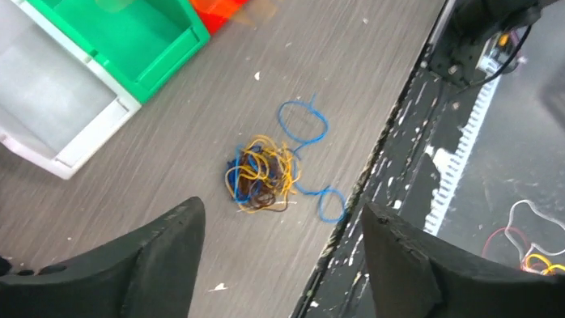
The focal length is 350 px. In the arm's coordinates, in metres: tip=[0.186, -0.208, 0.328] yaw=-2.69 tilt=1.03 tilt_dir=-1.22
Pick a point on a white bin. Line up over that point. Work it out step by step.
White bin: pixel (38, 94)
Where the gripper would land: (246, 209)
Offset right in the picture ≈ -0.253 m
Offset up in the picture ≈ 0.137 m
Picture right, in the arm's axes = (cos(yaw), sin(yaw)) = (cos(-2.69), sin(-2.69)) = (-0.900, -0.436)
Picture up, in the arm's axes = (-sin(yaw), cos(yaw)) = (0.436, -0.900)
Move = offset right * picture right + offset up * picture up = -0.253 * (-0.900, -0.436) + 0.137 * (0.436, -0.900) = (0.287, -0.013) m
New position = tip + move = (0.186, -0.208) + (0.287, -0.013) = (0.473, -0.221) m
Length of the move = sqrt(0.287^2 + (-0.013)^2) = 0.287 m
Lined up before the move (within 0.02 m)? 0.287 >= 0.02, so no
